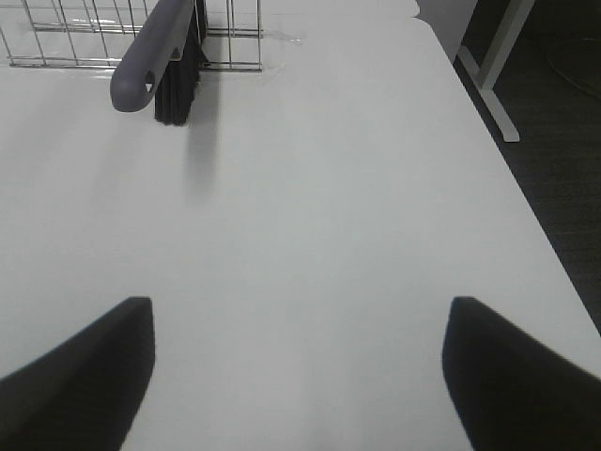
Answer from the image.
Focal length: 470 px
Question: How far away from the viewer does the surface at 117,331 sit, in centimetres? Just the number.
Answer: 9.7

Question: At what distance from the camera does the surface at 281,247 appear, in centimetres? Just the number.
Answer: 42.6

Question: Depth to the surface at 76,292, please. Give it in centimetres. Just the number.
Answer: 38.3

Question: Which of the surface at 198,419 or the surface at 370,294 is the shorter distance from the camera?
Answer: surface at 198,419

